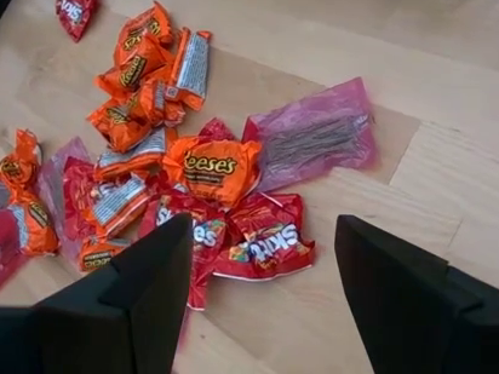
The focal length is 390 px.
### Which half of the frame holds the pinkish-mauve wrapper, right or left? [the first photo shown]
right

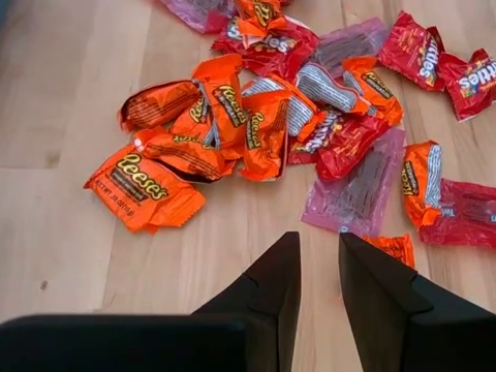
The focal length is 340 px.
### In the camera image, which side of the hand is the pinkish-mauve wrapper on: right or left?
right

